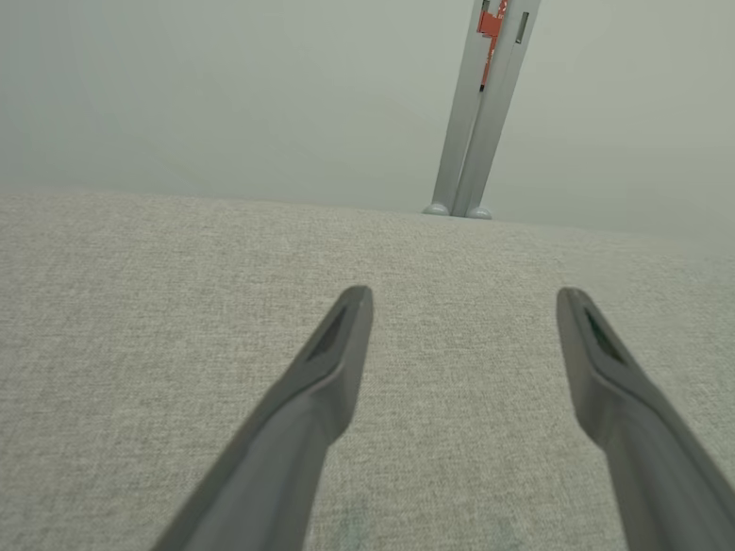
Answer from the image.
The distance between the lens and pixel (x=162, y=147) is 59.0 centimetres.
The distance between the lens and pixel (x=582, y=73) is 56.1 centimetres.
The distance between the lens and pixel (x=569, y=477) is 15.8 centimetres.
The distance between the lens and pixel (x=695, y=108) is 59.2 centimetres.
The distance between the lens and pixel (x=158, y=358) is 18.9 centimetres.
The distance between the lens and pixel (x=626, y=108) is 58.9 centimetres.
